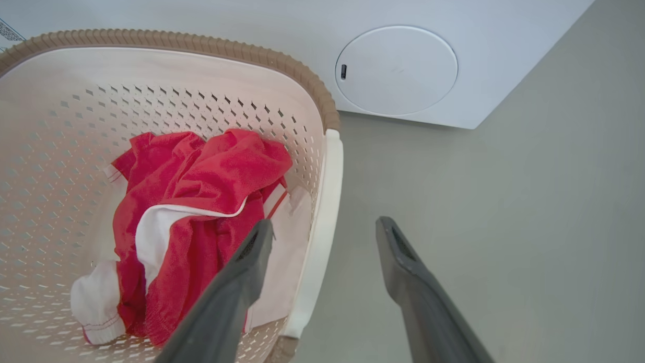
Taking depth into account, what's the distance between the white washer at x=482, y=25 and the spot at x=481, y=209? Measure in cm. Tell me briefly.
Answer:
My estimate is 17.8 centimeters.
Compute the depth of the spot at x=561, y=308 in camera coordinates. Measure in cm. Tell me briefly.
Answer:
Approximately 23.4 centimeters.
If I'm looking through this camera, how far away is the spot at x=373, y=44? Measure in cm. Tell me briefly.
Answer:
About 20.2 centimeters from the camera.
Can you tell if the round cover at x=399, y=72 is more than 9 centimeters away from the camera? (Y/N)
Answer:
Y
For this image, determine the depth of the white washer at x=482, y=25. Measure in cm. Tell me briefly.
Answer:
Depth: 17.1 centimeters.
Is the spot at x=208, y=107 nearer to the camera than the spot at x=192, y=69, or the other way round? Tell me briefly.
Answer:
Going with the spot at x=192, y=69.
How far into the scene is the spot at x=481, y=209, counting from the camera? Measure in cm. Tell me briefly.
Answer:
Roughly 26.9 centimeters from the viewpoint.
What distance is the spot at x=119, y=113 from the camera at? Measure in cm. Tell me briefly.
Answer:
It's 25.5 centimeters away.
